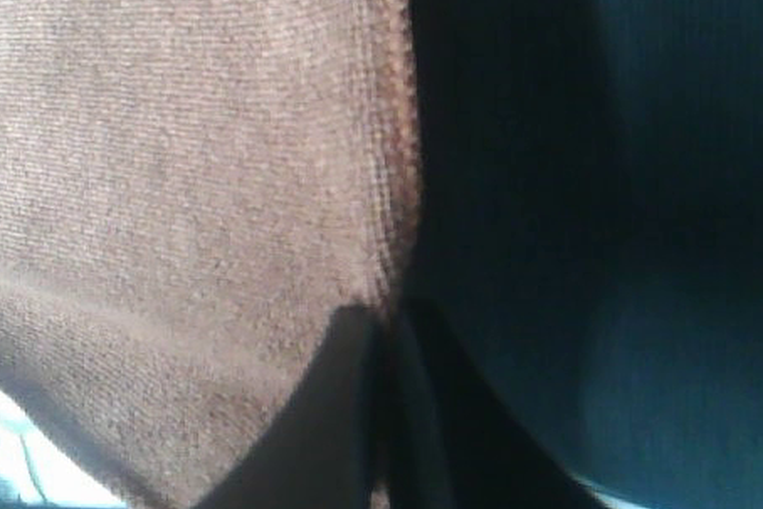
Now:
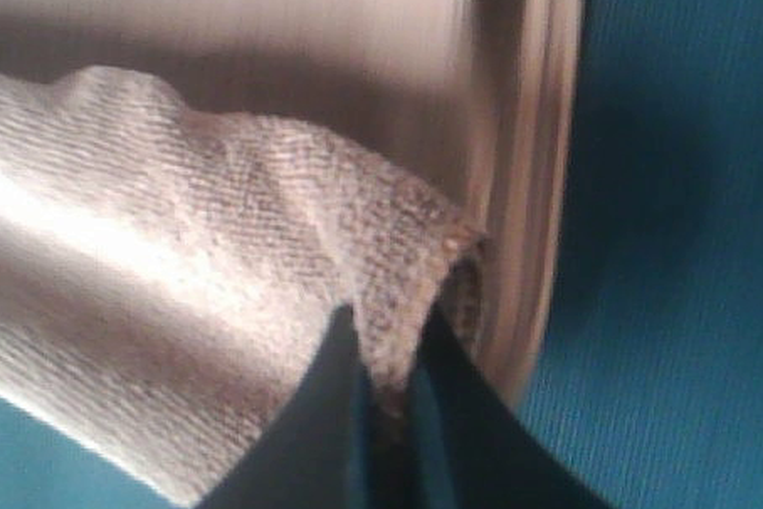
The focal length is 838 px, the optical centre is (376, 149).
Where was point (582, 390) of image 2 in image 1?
out of view
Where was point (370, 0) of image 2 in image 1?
out of view
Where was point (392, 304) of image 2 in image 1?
moved
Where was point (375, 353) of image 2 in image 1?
moved
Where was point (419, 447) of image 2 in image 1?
on the gripper
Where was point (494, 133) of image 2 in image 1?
out of view
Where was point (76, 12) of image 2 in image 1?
out of view
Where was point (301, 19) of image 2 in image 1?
out of view
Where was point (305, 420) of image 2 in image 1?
on the gripper
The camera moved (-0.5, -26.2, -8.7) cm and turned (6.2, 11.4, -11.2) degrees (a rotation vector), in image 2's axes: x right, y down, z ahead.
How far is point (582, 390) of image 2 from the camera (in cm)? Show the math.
In image 1: out of view, so can't triangulate
Depth ≈ 16.8 cm
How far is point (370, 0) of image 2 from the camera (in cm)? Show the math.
In image 1: out of view, so can't triangulate
Depth ≈ 16.9 cm
